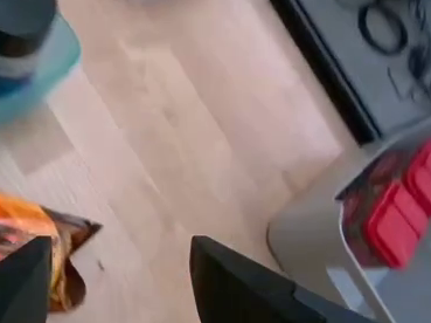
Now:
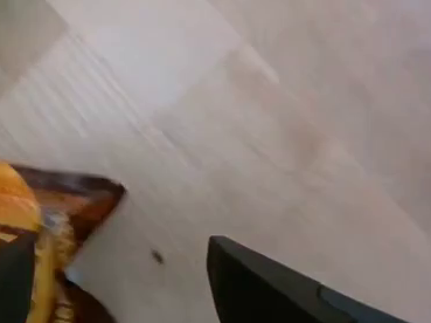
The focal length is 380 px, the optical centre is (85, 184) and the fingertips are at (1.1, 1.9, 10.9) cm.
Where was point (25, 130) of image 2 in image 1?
[44, 191]
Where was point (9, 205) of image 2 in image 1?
[39, 225]
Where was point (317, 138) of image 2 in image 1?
[172, 221]
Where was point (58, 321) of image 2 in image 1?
[59, 287]
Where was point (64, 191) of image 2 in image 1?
[68, 223]
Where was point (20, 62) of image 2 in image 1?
[47, 157]
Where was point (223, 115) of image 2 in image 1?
[136, 203]
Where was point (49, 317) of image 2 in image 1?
[55, 284]
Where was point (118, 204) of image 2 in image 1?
[93, 234]
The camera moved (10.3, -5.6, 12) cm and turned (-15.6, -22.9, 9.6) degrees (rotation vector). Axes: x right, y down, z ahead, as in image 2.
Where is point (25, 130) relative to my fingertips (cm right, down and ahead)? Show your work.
Match in image 1: (44, 191)
Lens distortion: small
With the camera's turn undone = (44, 191) rotated by (15.6, 22.9, -9.6) degrees = (193, 76)
Disparity in x = 193 - 25 = 168 px
Pixels from centre = 193 - 85 = 108 px
Depth = (focal length * move right - pixels from centre * move ahead) / disparity = (380 * 10.3 - 108 * 12) / 168 = (3914 - 1296) / 168 = 2618 / 168 = 15.6 cm
Right of the camera = (x - centre x) * depth / focal length = (25 - 85) * 15.6 / 380 = -2.5 cm
Down from the camera = (y - centre y) * depth / focal length = (130 - 184) * 15.6 / 380 = -2.2 cm
From the fingertips = (right, down, depth) - fingertips = (-2.5, -2.2, 15.6) - (1.1, 1.9, 10.9) = (-3.6, -4.1, 4.7) cm
Would the fingertips close on that exact spot? no
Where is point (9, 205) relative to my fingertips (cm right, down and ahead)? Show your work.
Match in image 1: (39, 225)
Lens distortion: small
With the camera's turn undone = (39, 225) rotated by (15.6, 22.9, -9.6) degrees = (193, 114)
Disparity in x = 193 - 9 = 184 px
Pixels from centre = 193 - 85 = 108 px
Depth = (focal length * move right - pixels from centre * move ahead) / disparity = (380 * 10.3 - 108 * 12) / 184 = (3914 - 1296) / 184 = 2618 / 184 = 14.2 cm
Right of the camera = (x - centre x) * depth / focal length = (9 - 85) * 14.2 / 380 = -2.8 cm
Down from the camera = (y - centre y) * depth / focal length = (205 - 184) * 14.2 / 380 = 0.8 cm
From the fingertips = (right, down, depth) - fingertips = (-2.8, 0.8, 14.2) - (1.1, 1.9, 10.9) = (-3.9, -1.1, 3.3) cm
Would the fingertips close on that exact spot? no
